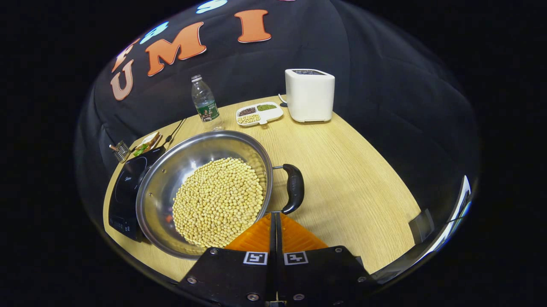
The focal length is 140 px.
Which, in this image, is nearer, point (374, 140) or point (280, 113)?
point (280, 113)

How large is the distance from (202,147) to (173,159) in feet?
0.26

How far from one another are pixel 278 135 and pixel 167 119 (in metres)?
0.67

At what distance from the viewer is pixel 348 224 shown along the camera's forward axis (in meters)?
0.16

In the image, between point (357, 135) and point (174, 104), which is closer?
point (357, 135)

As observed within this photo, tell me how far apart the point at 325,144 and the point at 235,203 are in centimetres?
23.5

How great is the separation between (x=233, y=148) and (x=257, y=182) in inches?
3.90

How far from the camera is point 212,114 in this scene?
1.138ft

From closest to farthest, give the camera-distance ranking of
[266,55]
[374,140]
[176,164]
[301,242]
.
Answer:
[301,242] < [176,164] < [266,55] < [374,140]

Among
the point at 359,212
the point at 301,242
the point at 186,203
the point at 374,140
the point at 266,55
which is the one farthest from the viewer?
the point at 374,140

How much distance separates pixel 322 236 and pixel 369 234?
0.08m

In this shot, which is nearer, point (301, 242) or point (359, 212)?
point (301, 242)

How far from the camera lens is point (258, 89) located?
0.61 metres

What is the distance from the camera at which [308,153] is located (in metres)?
0.28

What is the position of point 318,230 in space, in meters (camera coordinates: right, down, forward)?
(0.064, 0.120, 0.161)

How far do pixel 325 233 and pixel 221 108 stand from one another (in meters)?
0.65

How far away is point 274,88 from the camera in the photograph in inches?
24.58

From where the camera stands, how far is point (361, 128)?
679 mm

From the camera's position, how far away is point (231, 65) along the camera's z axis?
488mm

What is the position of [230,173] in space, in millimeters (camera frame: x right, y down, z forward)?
(-83, 35, 252)

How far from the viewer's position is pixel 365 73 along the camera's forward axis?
45.2 centimetres

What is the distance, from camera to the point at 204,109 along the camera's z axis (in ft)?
1.07

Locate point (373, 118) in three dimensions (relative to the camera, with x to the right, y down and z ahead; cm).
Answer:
(54.4, -24.2, 57.5)
